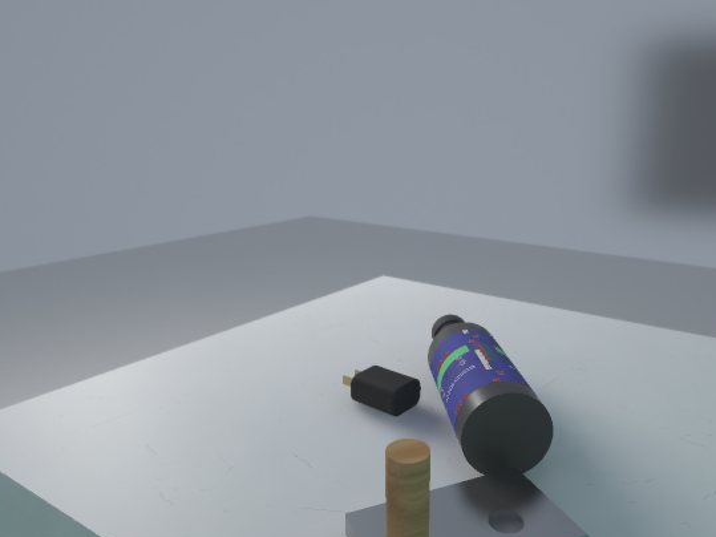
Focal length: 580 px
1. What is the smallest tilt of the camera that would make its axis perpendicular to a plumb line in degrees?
14 deg
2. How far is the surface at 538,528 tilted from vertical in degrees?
90 deg
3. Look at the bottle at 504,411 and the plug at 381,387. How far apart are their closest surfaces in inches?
0.4 inches
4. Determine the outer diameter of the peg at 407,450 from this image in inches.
0.7 inches
